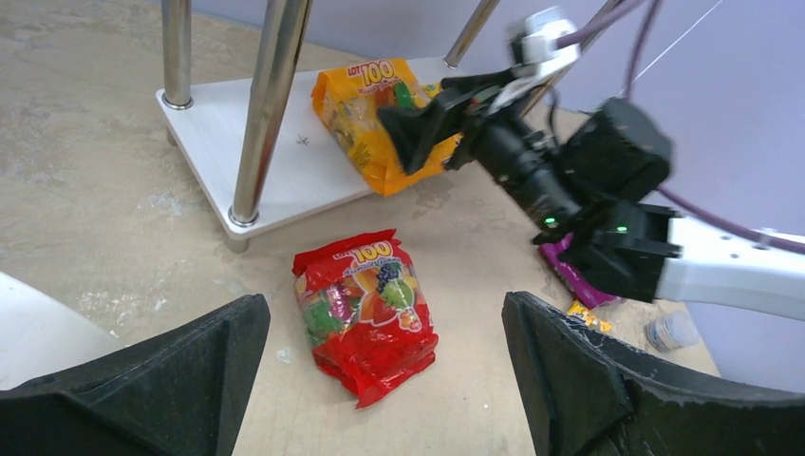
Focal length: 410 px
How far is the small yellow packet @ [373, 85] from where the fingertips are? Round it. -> approx. 0.42 metres
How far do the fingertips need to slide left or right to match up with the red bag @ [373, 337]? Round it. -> left: 0.03 metres
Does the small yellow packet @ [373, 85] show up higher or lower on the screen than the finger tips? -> higher
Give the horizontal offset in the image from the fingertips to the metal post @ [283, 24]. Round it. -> left: 0.07 metres
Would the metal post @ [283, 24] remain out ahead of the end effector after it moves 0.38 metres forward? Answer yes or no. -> no
